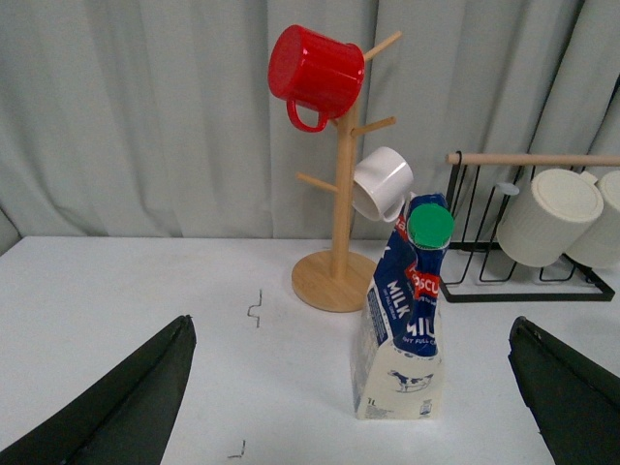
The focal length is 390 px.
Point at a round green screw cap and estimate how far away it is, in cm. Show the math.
Position in the image: (431, 222)
Endpoints: (408, 225), (453, 225)
Size in pixels = 453 - 408 = 45 px
Real size ≈ 3.0 cm
Distance from the camera = focal length × real size / size in pixels = 390 × 3.0 / 45 = 26.0 cm
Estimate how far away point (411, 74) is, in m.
0.47
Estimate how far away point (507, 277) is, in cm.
52.3
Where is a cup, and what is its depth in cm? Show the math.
Position in the image: (315, 73)
Endpoints: (296, 127), (327, 38)
Size in pixels = √((327 - 296)² + (127 - 38)²) = 94 px
Real size ≈ 8.3 cm
Distance from the camera = focal length × real size / size in pixels = 390 × 8.3 / 94 = 34.4 cm
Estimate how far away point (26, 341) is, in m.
0.43
